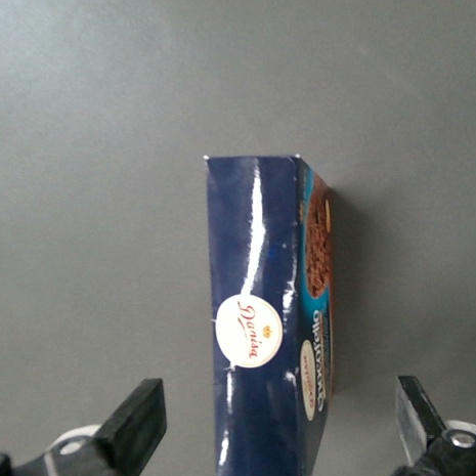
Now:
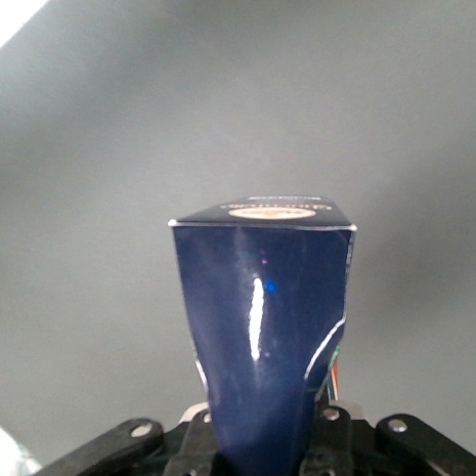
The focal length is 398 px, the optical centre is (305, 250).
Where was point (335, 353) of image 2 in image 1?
moved
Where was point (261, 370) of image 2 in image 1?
moved
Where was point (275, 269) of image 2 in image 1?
moved
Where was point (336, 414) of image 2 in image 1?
on the gripper
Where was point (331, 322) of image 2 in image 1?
moved
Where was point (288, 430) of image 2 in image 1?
moved
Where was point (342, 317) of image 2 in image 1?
moved
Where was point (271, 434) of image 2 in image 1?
moved
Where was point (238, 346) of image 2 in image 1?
moved
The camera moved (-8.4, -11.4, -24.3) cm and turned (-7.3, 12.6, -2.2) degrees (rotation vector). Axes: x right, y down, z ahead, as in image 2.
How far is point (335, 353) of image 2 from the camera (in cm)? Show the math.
Same point in image 1: it moved, so can't triangulate
Estimated depth ≈ 9.9 cm
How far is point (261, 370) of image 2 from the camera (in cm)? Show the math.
Same point in image 1: it moved, so can't triangulate
Estimated depth ≈ 9.3 cm
